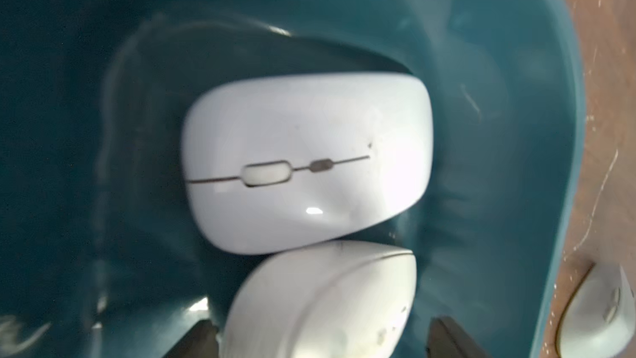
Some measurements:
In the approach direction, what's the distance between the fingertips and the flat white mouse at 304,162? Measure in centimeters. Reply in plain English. For the fingertips to be even with the flat white mouse at 304,162, the arm must advance 2.0 cm.
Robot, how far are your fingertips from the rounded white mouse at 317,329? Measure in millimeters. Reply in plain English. The straight-line distance between the gripper tips and the rounded white mouse at 317,329 is 8 mm.
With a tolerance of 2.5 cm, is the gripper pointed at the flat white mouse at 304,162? No
